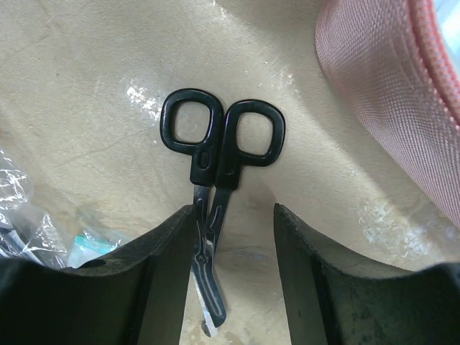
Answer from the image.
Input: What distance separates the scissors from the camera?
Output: around 14.7cm
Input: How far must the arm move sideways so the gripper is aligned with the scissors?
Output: left 0.8cm
